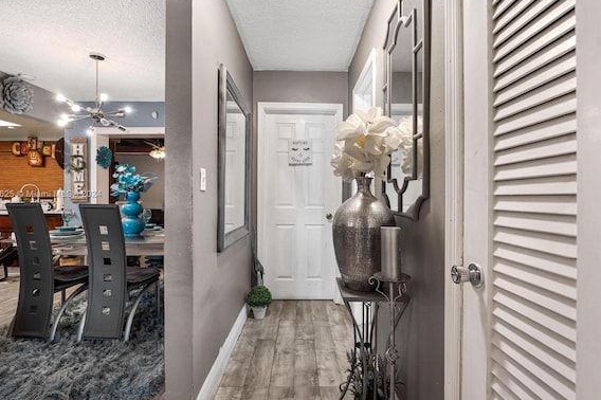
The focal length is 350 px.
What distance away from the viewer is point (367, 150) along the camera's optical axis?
1.39 metres

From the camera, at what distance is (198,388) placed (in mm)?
1739

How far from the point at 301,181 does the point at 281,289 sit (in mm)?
1161

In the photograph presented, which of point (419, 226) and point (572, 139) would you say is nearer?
point (572, 139)

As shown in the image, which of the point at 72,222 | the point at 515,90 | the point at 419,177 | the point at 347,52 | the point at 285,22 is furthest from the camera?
the point at 72,222

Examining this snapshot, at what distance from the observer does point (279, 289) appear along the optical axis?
3.70m

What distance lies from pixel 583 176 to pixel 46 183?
7.98 m

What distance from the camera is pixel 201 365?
1796 millimetres

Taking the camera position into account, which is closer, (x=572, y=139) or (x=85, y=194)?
(x=572, y=139)

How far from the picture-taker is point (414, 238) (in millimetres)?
1484

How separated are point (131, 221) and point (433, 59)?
282cm

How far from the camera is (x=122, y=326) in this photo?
103 inches

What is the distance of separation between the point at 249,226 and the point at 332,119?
1413 mm

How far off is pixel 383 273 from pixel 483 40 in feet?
2.63

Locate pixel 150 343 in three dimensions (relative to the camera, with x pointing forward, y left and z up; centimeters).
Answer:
(255, 109, -104)

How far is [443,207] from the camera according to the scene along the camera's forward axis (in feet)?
3.81

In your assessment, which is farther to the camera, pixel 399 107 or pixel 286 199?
pixel 286 199

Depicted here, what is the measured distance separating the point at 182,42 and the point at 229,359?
195 cm

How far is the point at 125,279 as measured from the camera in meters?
2.60

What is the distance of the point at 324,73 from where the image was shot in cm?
358

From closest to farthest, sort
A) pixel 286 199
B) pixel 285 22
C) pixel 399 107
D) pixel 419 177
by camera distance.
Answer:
pixel 419 177 → pixel 399 107 → pixel 285 22 → pixel 286 199

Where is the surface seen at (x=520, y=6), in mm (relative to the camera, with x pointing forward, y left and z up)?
(735, -473, 416)

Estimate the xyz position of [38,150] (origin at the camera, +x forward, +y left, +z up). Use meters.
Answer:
(6.36, 4.75, 0.90)
